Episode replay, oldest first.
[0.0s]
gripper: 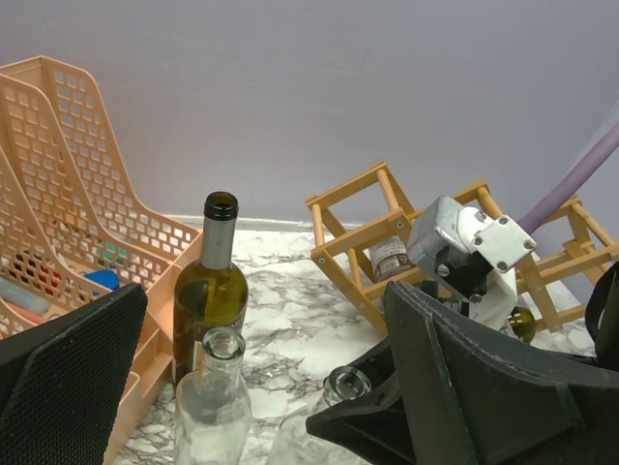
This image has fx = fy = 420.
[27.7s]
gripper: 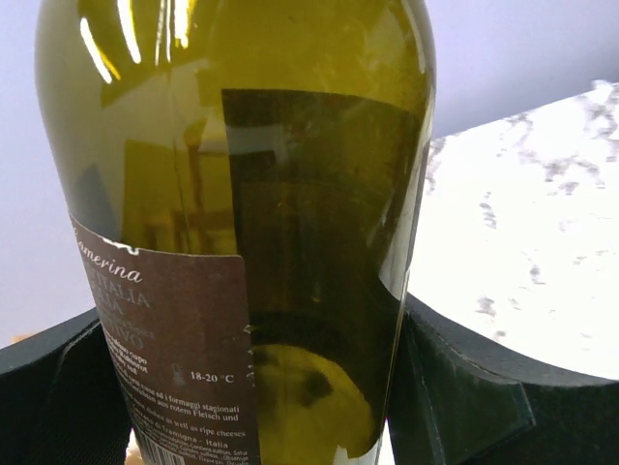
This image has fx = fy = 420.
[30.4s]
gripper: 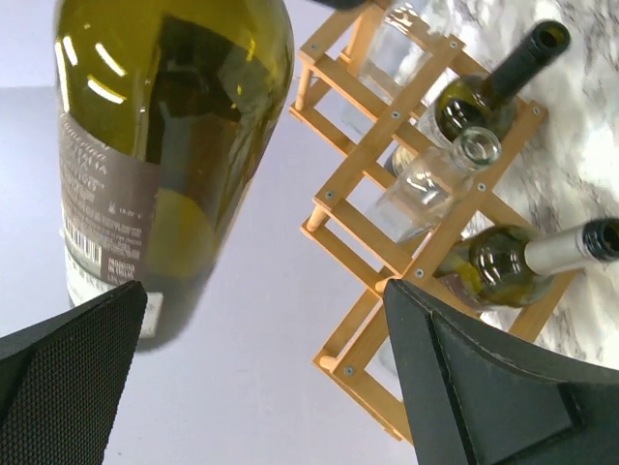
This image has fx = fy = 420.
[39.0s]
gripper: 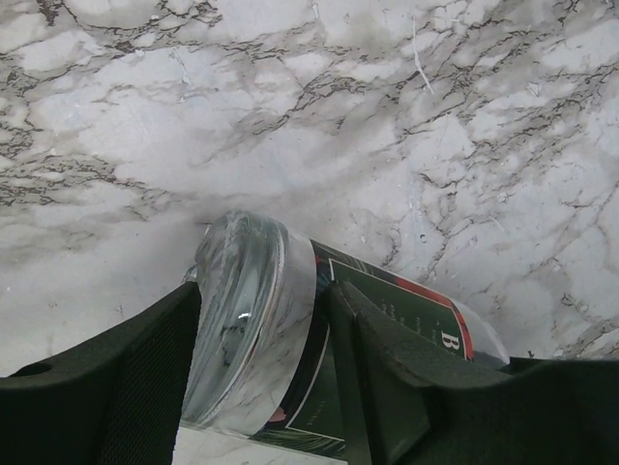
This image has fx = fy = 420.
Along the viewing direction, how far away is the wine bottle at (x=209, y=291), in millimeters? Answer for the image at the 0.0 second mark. 382 mm
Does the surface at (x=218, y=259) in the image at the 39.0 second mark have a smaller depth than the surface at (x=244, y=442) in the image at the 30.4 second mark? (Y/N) Y
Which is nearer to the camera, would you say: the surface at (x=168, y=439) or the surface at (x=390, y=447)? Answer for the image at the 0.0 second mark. the surface at (x=390, y=447)
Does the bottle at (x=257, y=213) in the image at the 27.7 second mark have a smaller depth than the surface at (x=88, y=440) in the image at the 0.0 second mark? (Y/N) Y
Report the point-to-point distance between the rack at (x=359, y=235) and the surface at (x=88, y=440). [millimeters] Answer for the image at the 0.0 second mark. 432 mm
